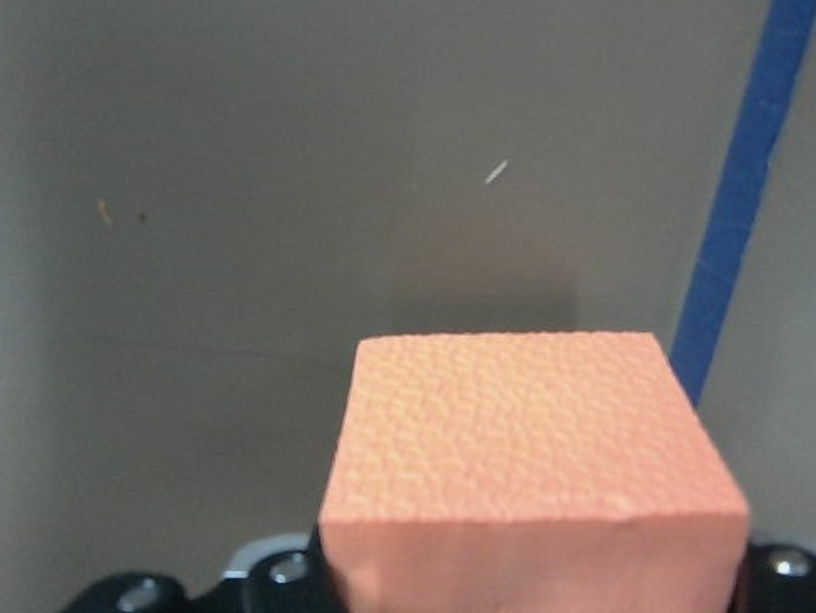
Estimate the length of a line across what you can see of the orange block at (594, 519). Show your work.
Real span ≈ 6.2 cm
Endpoints: (321, 519), (746, 519)
Apparent span = 746 - 321 = 425 px
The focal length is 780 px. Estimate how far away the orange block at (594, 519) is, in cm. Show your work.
Distance from the camera = focal length × real span / apparent span = 780 × 6.2 / 425 = 11.4 cm
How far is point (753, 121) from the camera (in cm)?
15.7
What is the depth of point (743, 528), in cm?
11.6
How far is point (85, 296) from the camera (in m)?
0.17
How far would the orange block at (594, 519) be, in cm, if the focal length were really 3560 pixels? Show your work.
Distance from the camera = focal length × real span / apparent span = 3560 × 6.2 / 425 = 51.9 cm
